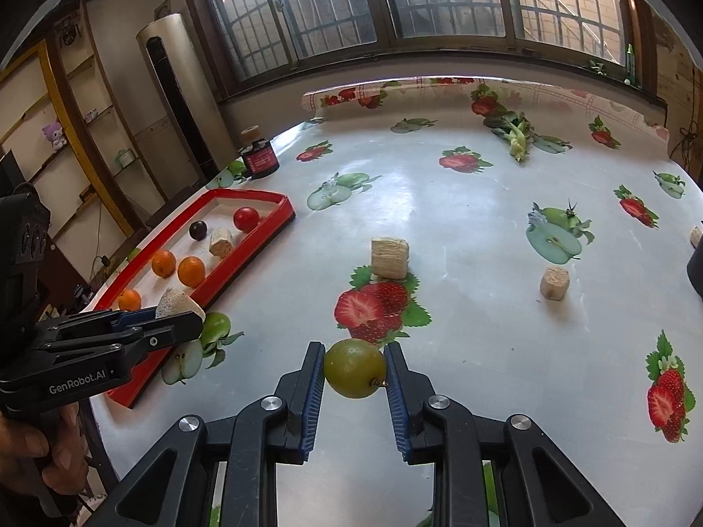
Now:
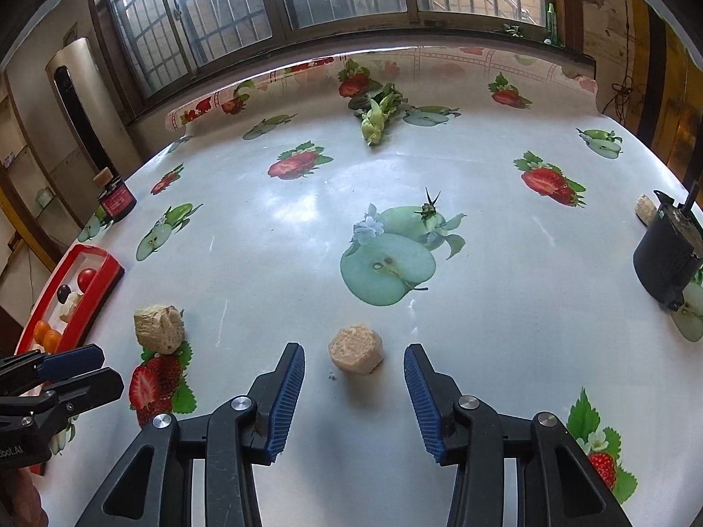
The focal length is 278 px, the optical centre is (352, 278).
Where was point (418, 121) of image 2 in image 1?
[544, 147]
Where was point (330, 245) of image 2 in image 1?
[516, 223]
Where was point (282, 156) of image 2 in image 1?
[445, 153]
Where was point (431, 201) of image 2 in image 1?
[571, 208]
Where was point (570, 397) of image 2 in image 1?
[656, 333]
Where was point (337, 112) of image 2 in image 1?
[475, 126]
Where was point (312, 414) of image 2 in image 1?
[530, 323]
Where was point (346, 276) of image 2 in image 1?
[532, 243]
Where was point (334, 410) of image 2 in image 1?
[543, 320]
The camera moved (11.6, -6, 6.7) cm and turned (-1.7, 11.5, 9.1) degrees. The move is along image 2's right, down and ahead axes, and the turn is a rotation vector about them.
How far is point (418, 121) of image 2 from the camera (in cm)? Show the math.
Same point in image 1: (544, 147)
Lens distortion: too large to triangulate
Depth by eye ≈ 31.3 cm
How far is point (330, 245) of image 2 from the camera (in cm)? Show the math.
Same point in image 1: (516, 223)
Lens distortion: too large to triangulate
Depth by eye ≈ 19.7 cm
